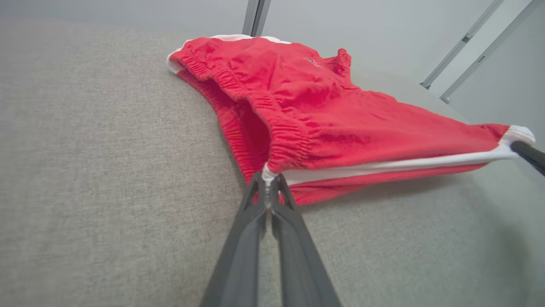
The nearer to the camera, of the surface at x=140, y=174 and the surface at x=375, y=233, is the surface at x=140, y=174.
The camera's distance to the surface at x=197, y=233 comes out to 12 cm.
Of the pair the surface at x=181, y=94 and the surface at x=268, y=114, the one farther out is the surface at x=181, y=94.
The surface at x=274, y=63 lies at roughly 19 cm from the camera.
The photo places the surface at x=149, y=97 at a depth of 18 cm.
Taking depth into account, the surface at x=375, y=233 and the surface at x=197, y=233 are 13 cm apart.
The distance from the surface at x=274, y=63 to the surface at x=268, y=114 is 9 cm.
